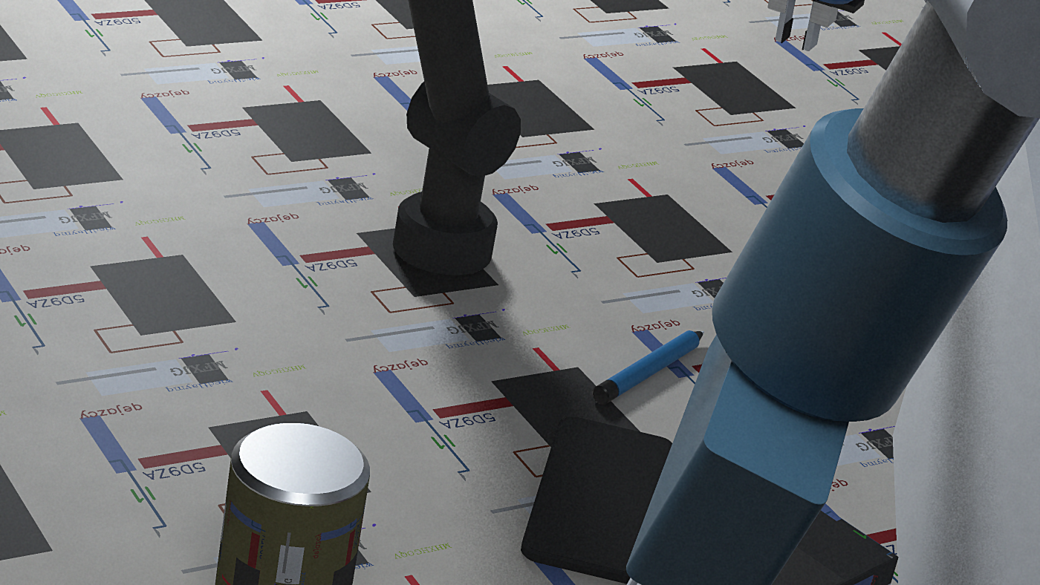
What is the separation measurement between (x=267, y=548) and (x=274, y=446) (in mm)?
55

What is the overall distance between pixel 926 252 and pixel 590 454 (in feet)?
2.837

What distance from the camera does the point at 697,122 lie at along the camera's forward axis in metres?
2.004

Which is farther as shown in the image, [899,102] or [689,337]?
[689,337]

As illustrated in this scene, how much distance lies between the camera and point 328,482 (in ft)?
4.203

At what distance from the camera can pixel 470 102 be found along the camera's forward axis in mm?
1653

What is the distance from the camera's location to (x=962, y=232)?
0.685 metres

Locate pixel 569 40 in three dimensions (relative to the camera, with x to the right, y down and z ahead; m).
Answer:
(0.043, -0.217, 2.107)

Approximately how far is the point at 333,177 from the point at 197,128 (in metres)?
0.118

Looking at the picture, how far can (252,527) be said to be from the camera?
50.45 inches

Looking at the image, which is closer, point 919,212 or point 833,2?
point 919,212

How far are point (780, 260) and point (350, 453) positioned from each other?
63.6cm

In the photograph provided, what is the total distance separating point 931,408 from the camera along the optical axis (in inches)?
58.57

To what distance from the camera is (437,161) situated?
5.539 ft

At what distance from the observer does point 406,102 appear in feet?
6.392

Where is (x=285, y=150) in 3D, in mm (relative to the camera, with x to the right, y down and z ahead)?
(-176, -107, 1842)

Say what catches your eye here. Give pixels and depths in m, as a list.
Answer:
- marker (646, 367): 1.629 m

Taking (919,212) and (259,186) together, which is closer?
(919,212)
